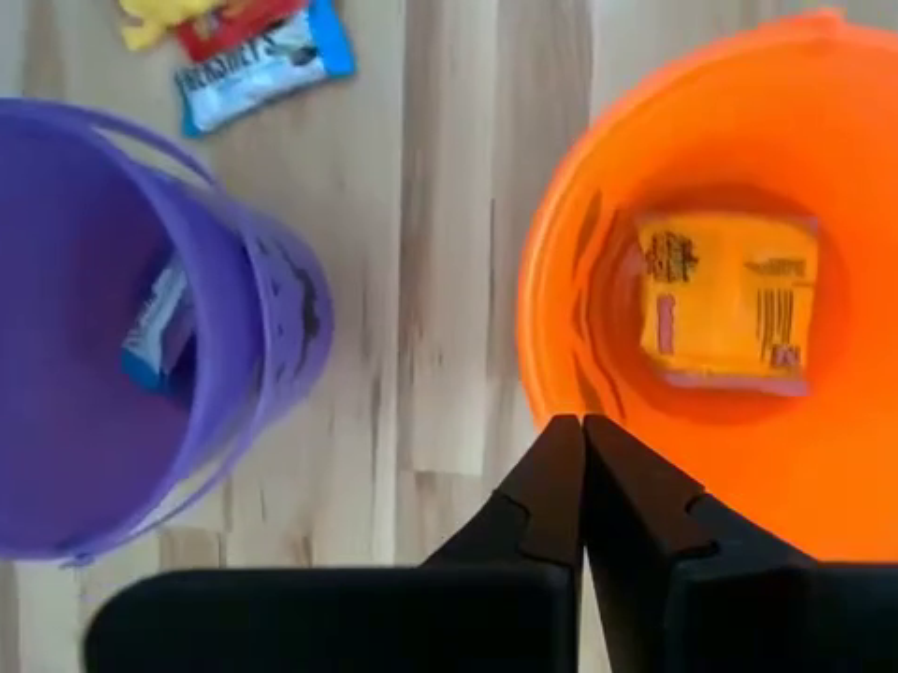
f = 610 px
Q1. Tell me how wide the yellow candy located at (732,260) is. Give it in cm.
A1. Maybe 7.1 centimeters.

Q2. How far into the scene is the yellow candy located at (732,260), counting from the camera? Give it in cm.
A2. 25.5 centimeters or so.

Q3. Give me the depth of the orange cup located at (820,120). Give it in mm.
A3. I'd say 186 millimeters.

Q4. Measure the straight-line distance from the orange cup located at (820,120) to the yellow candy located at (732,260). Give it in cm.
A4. Around 7.8 centimeters.

